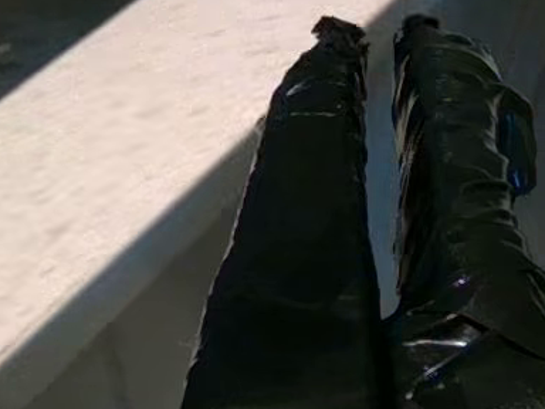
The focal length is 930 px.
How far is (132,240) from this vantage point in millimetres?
370

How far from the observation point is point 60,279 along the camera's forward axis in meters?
0.36

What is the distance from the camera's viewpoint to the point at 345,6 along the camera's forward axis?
1.520 ft

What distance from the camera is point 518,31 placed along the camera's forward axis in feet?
2.13

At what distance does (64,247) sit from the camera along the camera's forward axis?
1.200 feet

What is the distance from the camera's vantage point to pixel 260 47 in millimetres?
441

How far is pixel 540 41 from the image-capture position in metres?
0.64

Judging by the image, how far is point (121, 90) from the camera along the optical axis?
1.377 feet

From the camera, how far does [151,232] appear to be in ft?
1.25
